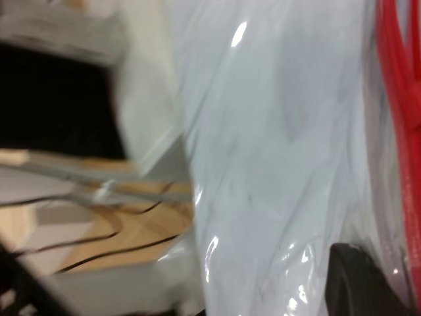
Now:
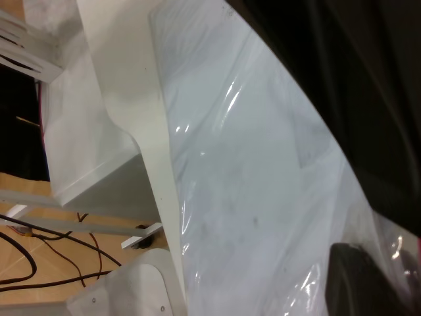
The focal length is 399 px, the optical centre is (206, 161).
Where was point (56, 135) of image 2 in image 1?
[128, 111]
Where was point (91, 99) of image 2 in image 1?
[149, 69]
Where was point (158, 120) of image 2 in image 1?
[171, 40]
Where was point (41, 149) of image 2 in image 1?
[118, 127]
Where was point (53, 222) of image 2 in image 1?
[140, 190]
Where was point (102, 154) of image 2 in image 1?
[167, 118]
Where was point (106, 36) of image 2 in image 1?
out of view
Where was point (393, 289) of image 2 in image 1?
on the gripper
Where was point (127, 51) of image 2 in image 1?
out of view
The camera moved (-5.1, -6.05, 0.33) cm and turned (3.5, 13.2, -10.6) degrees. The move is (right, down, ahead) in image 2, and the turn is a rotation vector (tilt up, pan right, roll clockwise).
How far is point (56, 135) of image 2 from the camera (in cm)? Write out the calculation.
Match in image 1: (128, 111)
Lens distortion: small
Without the rotation = (128, 111) rotated by (-3.5, -13.2, 10.6) degrees = (37, 110)
Disparity in y = 110 - 135 = -25 px
Pixels from centre = 110 - 161 = -51 px
Depth = (focal length × move down - pixels from centre × move ahead) / disparity = (399 × (-6.05) - (-51) × 0.33) / (-25) = (-2413.95 - (-16.83)) / (-25) = -2397.12 / (-25) = 95.9 cm
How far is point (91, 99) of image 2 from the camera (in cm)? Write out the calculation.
Match in image 1: (149, 69)
Lens distortion: small
Without the rotation = (149, 69) rotated by (-3.5, -13.2, 10.6) degrees = (69, 72)
Disparity in y = 72 - 99 = -27 px
Pixels from centre = 72 - 161 = -89 px
Depth = (focal length × move down - pixels from centre × move ahead) / disparity = (399 × (-6.05) - (-89) × 0.33) / (-27) = (-2413.95 - (-29.37)) / (-27) = -2384.58 / (-27) = 88.3 cm
